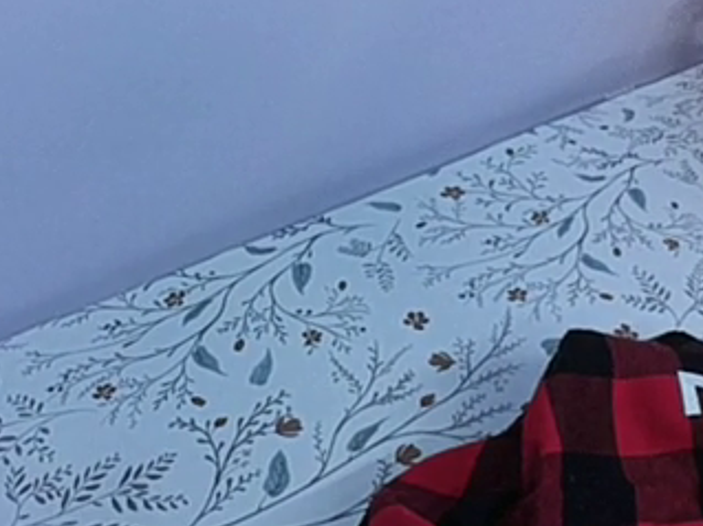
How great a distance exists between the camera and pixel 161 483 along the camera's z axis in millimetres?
417

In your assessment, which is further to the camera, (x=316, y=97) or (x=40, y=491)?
(x=316, y=97)

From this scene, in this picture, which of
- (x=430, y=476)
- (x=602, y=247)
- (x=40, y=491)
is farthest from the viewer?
(x=602, y=247)

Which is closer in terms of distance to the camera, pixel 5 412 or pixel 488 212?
pixel 5 412

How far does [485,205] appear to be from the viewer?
1.946 feet

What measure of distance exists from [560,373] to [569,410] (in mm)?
21

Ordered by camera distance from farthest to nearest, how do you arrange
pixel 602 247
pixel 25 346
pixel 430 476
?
pixel 602 247, pixel 25 346, pixel 430 476

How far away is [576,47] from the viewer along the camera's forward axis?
2.189 ft

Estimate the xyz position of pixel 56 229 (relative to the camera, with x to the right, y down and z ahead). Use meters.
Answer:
(-0.207, -0.022, 0.499)

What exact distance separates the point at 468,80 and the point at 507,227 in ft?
0.455

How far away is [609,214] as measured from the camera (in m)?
0.573

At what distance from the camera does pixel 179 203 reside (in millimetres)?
541

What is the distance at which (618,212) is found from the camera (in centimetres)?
57.6

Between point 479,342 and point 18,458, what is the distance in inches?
12.02

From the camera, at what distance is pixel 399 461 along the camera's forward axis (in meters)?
0.421

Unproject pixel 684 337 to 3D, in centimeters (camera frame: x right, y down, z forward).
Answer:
(19.0, 4.4, 40.1)

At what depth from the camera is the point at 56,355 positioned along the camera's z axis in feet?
1.631

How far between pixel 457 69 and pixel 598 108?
0.174 meters

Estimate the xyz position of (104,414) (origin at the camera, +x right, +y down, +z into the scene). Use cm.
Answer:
(-15.7, 9.8, 45.7)

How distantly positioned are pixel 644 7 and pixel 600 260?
1.040 ft

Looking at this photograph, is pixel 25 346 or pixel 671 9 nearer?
pixel 25 346

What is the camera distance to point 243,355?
1.605ft

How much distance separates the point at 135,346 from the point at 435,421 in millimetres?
211
